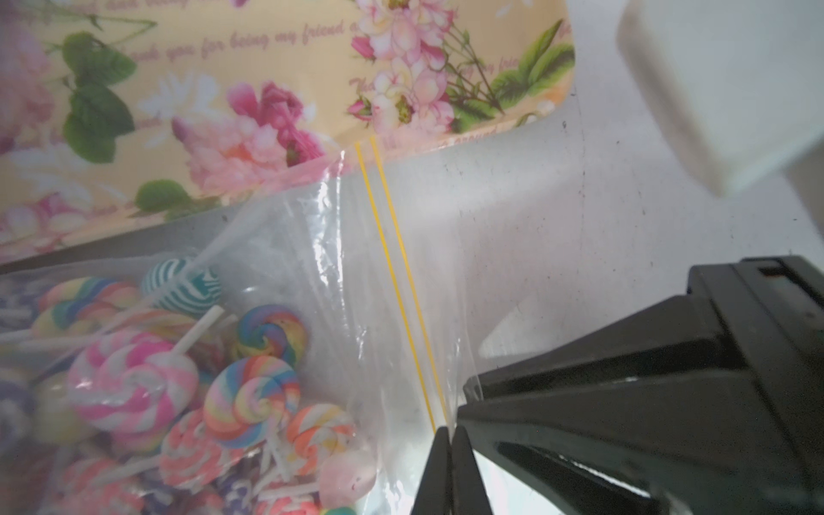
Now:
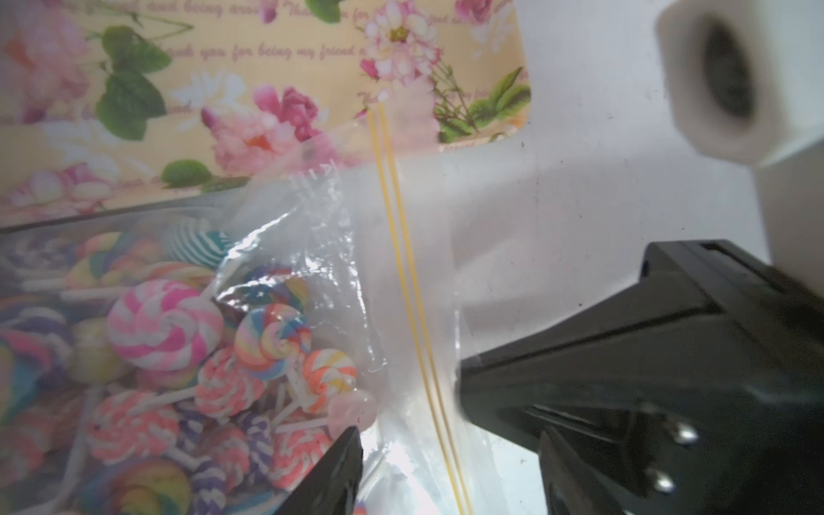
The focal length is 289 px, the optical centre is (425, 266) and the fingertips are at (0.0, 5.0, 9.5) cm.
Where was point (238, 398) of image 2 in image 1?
[212, 464]
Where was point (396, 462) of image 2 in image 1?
out of view
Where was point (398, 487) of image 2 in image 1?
out of view
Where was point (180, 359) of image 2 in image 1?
[144, 422]
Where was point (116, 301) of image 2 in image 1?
[77, 356]
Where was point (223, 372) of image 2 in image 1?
[192, 439]
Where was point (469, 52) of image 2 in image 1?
[491, 10]
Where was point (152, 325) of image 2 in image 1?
[114, 385]
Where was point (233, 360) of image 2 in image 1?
[203, 425]
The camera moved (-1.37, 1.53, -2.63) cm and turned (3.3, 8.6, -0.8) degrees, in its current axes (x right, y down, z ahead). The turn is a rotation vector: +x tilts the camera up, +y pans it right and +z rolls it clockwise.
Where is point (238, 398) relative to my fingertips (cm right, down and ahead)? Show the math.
Match in image 1: (212, 464)
Lens distortion: small
Corrected for the turn = (212, 464) rotated by (-3.3, -8.6, 0.8) degrees = (119, 517)
Disparity in x = 119 - 238 = -119 px
Pixels from centre = 119 - 425 = -306 px
Depth = (focal length * move right - pixels from centre * move ahead) / disparity = (289 * (-1.37) - (-306) * (-2.63)) / (-119) = (-395.93 - 804.78) / (-119) = -1200.71 / (-119) = 10.1 cm
Right of the camera ≈ -6.6 cm
Down from the camera ≈ 4.3 cm
From the fingertips = (right, down, depth) - fingertips = (-6.6, 4.3, 10.1) - (0.0, 5.0, 9.5) = (-6.6, -0.7, 0.6) cm
Between the fingers? no
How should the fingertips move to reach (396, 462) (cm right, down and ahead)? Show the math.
Match in image 1: out of view, so can't triangulate
Depth ≈ 13.5 cm
Right of the camera ≈ -1.4 cm
Down from the camera ≈ 8.6 cm
From the fingertips = (right, down, depth) - fingertips = (-1.4, 8.6, 13.5) - (0.0, 5.0, 9.5) = (-1.4, 3.6, 4.0) cm
Between the fingers? no
